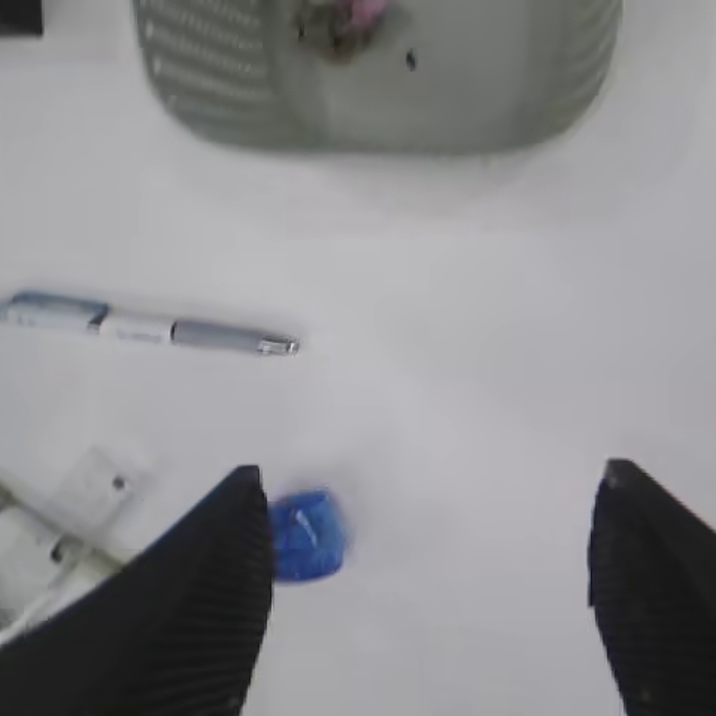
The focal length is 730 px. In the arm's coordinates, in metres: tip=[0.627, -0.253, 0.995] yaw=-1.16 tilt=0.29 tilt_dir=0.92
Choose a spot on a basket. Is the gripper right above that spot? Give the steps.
Basket: pixel (387, 76)
Where the gripper would land: (485, 308)
Gap right in the image ~ -0.044 m
Gap up in the image ~ 0.099 m
Image right, in the arm's axes = (cos(yaw), sin(yaw)) = (cos(-1.16), sin(-1.16)) = (0.399, -0.917)
Image up, in the arm's axes = (-sin(yaw), cos(yaw)) = (0.917, 0.399)
Move = gap right * image right + gap up * image up = -0.044 * (0.399, -0.917) + 0.099 * (0.917, 0.399) = (0.073, 0.080) m
New position = tip + move = (0.627, -0.253) + (0.073, 0.080) = (0.700, -0.173) m
Distance to move = sqrt(0.073**2 + 0.080**2) = 0.108 m
Lined up (within 0.02 m)? 0.108 >= 0.02, so no
